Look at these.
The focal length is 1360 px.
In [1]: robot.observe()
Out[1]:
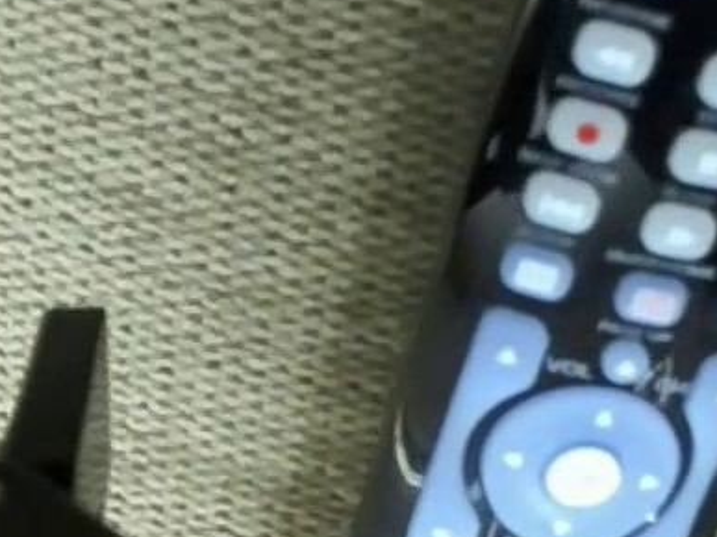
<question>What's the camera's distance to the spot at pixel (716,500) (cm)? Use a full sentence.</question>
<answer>The spot at pixel (716,500) has a depth from the camera of 18.8 cm.</answer>
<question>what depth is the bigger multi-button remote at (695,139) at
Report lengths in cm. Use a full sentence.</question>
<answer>The bigger multi-button remote at (695,139) has a depth from the camera of 16.2 cm.</answer>
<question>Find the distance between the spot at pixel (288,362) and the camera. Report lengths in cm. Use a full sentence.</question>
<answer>From the lens, the spot at pixel (288,362) is about 20.7 cm away.</answer>
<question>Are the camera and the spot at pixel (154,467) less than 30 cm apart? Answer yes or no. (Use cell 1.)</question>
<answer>Yes</answer>
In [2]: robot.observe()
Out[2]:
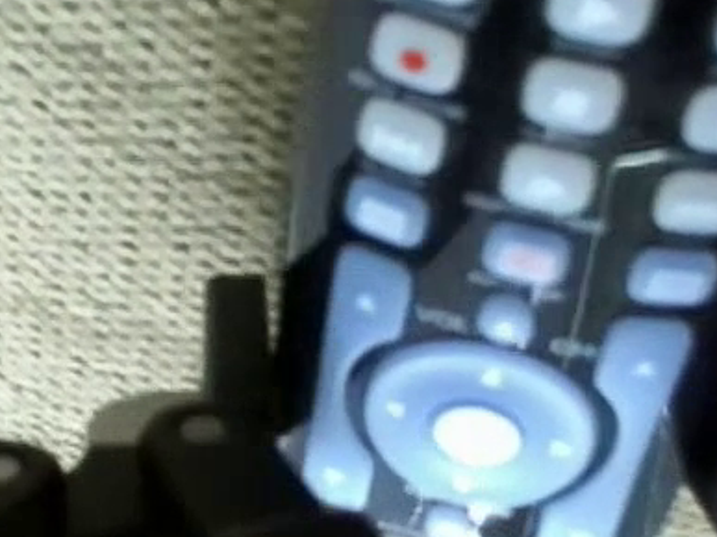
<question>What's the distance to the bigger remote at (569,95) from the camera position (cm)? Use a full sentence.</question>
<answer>The camera is separated from the bigger remote at (569,95) by 12.3 cm.</answer>
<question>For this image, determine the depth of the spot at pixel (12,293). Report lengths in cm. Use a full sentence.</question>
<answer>In camera coordinates, the spot at pixel (12,293) has a depth of 19.9 cm.</answer>
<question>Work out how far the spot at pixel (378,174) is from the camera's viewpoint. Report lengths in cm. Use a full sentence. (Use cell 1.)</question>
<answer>The spot at pixel (378,174) lies at roughly 19.3 cm from the camera.</answer>
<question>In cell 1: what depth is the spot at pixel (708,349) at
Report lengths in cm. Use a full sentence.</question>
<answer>Looking through the camera, the spot at pixel (708,349) is about 17.6 cm away.</answer>
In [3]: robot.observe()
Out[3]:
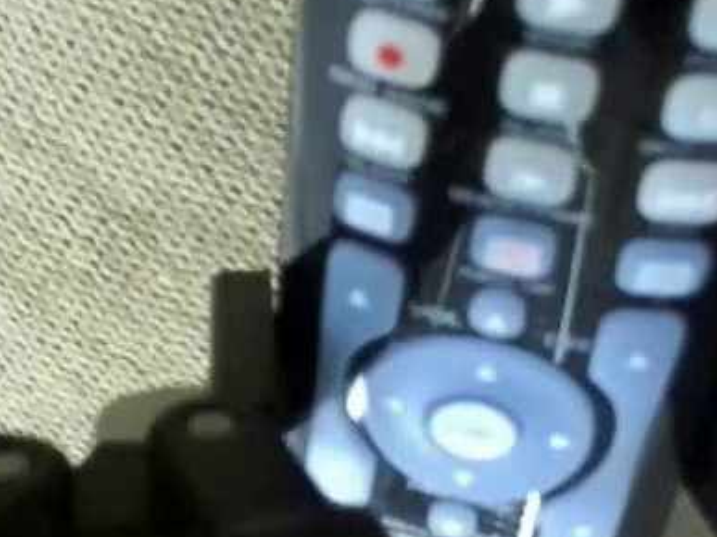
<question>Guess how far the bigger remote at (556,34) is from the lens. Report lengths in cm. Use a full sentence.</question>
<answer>The bigger remote at (556,34) appears at a camera distance of 11.5 cm.</answer>
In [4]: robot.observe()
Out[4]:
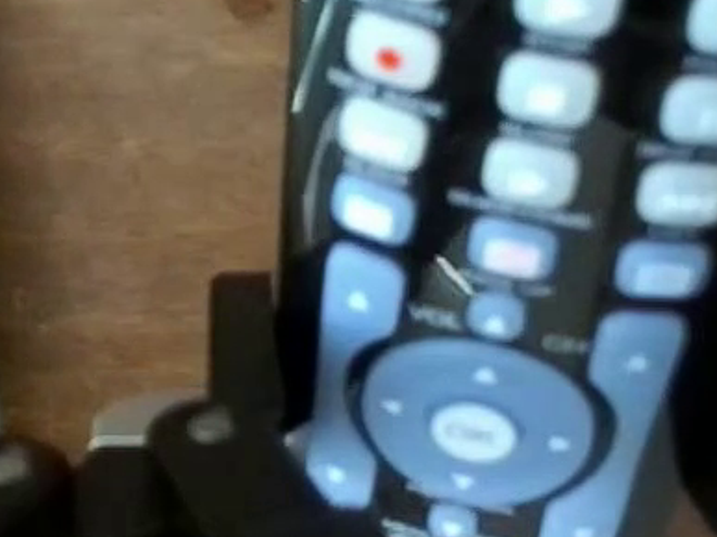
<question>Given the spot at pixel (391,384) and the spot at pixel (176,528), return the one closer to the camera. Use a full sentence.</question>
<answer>Between the spot at pixel (176,528) and the spot at pixel (391,384), the nearer to the camera turns out to be the spot at pixel (176,528).</answer>
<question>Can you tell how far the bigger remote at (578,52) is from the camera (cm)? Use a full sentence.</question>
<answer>The estimated depth of the bigger remote at (578,52) from the camera is 11.7 cm.</answer>
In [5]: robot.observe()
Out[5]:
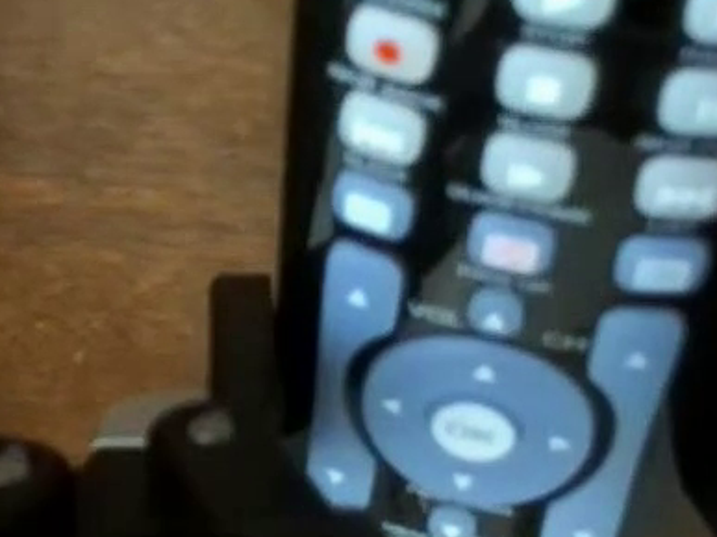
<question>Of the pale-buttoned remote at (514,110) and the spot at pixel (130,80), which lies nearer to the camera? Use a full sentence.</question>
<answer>Of the two, the pale-buttoned remote at (514,110) and the spot at pixel (130,80), the one nearest the camera is the pale-buttoned remote at (514,110).</answer>
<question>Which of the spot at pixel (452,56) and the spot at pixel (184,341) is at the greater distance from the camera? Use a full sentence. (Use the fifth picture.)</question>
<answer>Of the spot at pixel (452,56) and the spot at pixel (184,341), the more remote from the camera is the spot at pixel (184,341).</answer>
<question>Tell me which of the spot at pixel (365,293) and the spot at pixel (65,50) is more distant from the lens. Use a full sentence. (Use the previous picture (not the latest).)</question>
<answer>Between the spot at pixel (365,293) and the spot at pixel (65,50), the object deeper in the scene is the spot at pixel (65,50).</answer>
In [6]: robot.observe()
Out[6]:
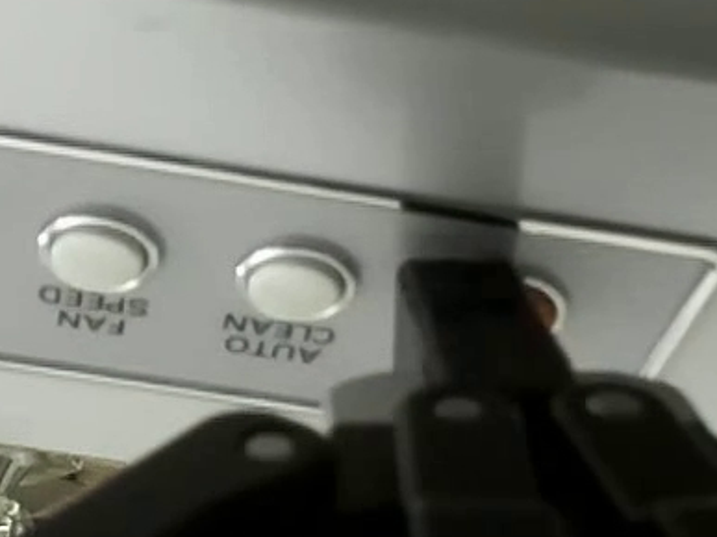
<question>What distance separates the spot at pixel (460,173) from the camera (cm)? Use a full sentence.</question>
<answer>The spot at pixel (460,173) sits 16.4 cm from the camera.</answer>
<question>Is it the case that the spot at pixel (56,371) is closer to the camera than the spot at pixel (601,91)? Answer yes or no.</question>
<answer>No</answer>
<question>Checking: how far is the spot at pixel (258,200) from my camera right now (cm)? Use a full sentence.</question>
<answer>The camera sees the spot at pixel (258,200) at a depth of 16.7 cm.</answer>
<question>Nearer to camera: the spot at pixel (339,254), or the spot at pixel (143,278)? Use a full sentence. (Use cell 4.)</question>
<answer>Between the spot at pixel (339,254) and the spot at pixel (143,278), the lens is nearest to the spot at pixel (339,254).</answer>
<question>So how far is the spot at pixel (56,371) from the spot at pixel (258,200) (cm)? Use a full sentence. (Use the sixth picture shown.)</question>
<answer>The direct distance between the spot at pixel (56,371) and the spot at pixel (258,200) works out to 4.9 cm.</answer>
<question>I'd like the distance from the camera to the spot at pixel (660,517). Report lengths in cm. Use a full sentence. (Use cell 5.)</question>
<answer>The depth at the spot at pixel (660,517) is 15.4 cm.</answer>
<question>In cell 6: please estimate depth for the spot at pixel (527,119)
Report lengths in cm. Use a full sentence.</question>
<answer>The distance between the lens and the spot at pixel (527,119) is 15.7 cm.</answer>
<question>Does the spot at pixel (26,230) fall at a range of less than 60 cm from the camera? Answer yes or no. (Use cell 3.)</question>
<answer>Yes</answer>
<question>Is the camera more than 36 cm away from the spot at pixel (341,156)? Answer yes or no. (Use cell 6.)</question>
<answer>No</answer>
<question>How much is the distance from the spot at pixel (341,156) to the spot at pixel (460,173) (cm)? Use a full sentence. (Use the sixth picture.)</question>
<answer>The distance from the spot at pixel (341,156) to the spot at pixel (460,173) is 1.4 cm.</answer>
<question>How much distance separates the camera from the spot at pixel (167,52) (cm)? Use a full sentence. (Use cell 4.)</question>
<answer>The distance from the camera to the spot at pixel (167,52) is 24.0 cm.</answer>
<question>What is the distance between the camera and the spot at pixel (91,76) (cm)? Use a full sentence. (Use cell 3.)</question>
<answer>In camera coordinates, the spot at pixel (91,76) has a depth of 26.0 cm.</answer>
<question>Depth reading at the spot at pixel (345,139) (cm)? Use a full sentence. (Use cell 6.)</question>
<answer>The camera is separated from the spot at pixel (345,139) by 16.0 cm.</answer>
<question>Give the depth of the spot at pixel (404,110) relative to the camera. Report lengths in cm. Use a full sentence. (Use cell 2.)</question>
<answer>The z-distance from the camera to the spot at pixel (404,110) is 12.7 cm.</answer>
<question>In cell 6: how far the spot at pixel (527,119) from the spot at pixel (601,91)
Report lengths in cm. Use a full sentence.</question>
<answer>The Euclidean distance from the spot at pixel (527,119) to the spot at pixel (601,91) measures 0.9 cm.</answer>
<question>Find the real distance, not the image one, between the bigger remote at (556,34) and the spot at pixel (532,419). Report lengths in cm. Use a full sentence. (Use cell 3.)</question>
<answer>Going straight from the bigger remote at (556,34) to the spot at pixel (532,419) covers 4.9 cm.</answer>
